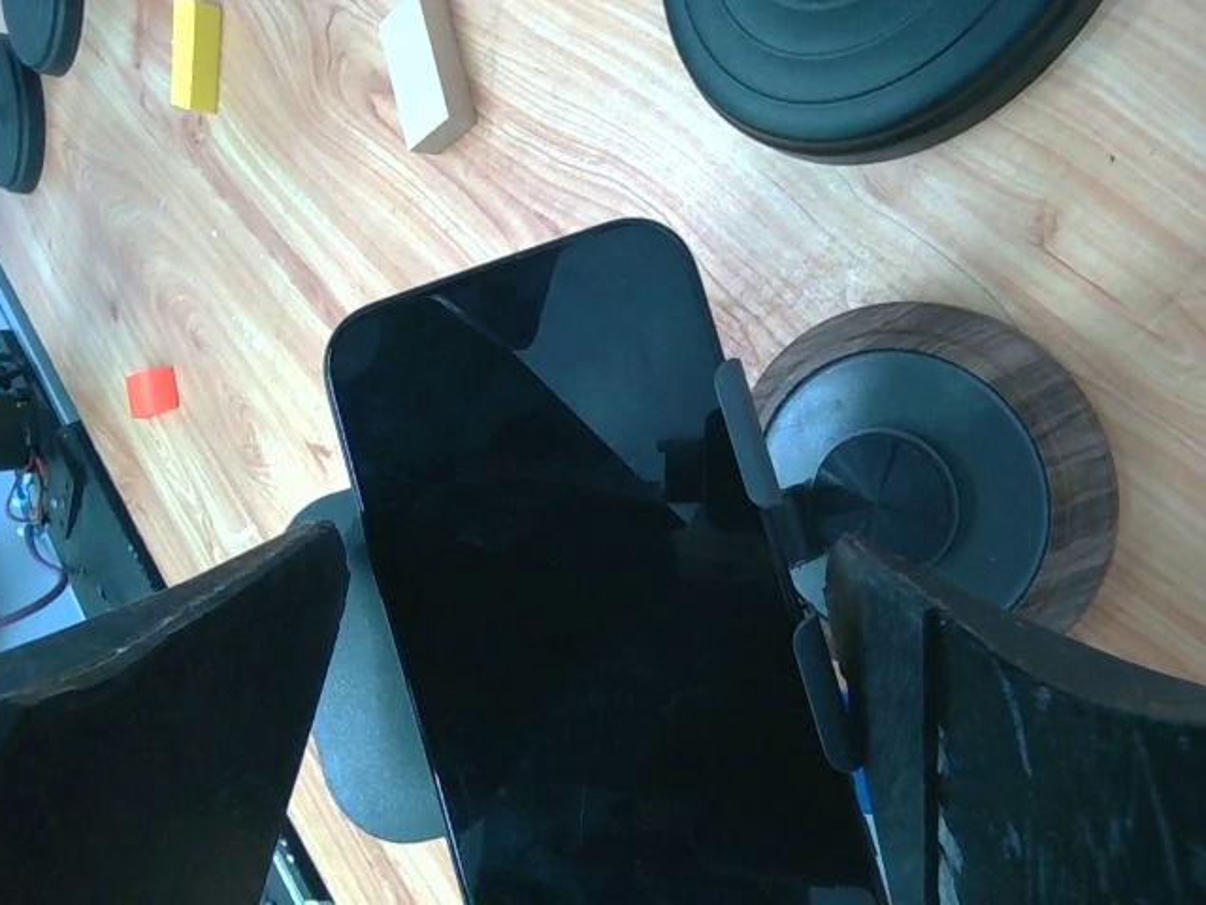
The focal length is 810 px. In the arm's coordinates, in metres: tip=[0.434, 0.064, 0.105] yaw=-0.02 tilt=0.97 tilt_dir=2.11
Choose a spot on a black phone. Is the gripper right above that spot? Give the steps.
Black phone: pixel (541, 472)
Where the gripper would land: (581, 545)
Gap right in the picture ≈ 0.000 m
Gap up in the picture ≈ 0.015 m
Picture right, in the arm's axes = (cos(yaw), sin(yaw)) = (cos(-0.02), sin(-0.02)) = (1.000, -0.020)
Picture up, in the arm's axes = (-sin(yaw), cos(yaw)) = (0.020, 1.000)
Move = gap right · picture right + gap up · picture up = 0.000 · (1.000, -0.020) + 0.015 · (0.020, 1.000) = (0.000, 0.015) m
Goal = tip + move = (0.434, 0.064) + (0.000, 0.015) = (0.434, 0.079) m
Distance to move = √(0.000² + 0.015²) = 0.015 m
Lined up (within 0.02 m)? 0.015 < 0.02, so yes
